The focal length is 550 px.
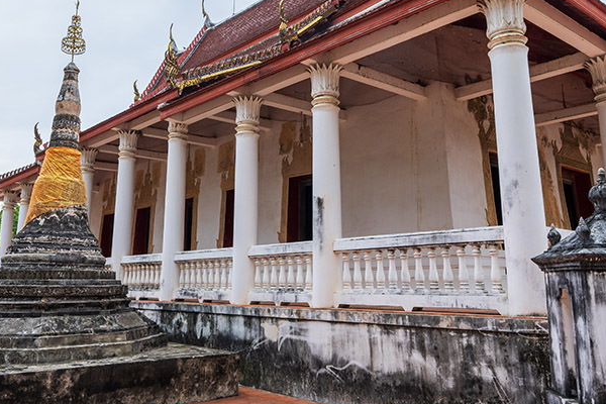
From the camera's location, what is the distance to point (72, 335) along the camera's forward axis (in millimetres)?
5071

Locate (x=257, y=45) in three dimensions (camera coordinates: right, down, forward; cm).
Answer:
(-84, -283, 969)

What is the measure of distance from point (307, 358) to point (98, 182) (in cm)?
1039

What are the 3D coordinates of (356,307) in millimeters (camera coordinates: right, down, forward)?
(565, 1120, 6044)

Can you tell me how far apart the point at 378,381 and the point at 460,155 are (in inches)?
144

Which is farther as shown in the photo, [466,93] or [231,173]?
[231,173]

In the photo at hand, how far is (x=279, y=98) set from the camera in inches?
299

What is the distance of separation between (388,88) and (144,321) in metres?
4.05

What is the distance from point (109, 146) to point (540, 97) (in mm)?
8049

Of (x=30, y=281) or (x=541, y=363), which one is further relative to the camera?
(x=30, y=281)

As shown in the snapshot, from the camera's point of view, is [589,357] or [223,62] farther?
[223,62]

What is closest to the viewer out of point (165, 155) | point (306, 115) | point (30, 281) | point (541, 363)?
point (541, 363)

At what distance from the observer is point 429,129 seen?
7.54 m

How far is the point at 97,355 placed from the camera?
5.13m

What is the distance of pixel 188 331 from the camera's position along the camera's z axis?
24.6 ft

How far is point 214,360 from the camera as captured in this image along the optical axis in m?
5.64

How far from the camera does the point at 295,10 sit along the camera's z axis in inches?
395

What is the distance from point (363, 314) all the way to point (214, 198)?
629cm

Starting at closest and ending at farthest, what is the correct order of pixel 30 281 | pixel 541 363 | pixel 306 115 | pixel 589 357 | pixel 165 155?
1. pixel 589 357
2. pixel 541 363
3. pixel 30 281
4. pixel 306 115
5. pixel 165 155

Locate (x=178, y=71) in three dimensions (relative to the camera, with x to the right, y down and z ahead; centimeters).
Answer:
(-197, -206, 842)

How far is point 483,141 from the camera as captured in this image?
8.00m

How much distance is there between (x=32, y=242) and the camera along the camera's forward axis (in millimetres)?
5602

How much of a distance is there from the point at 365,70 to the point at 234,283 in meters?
3.11
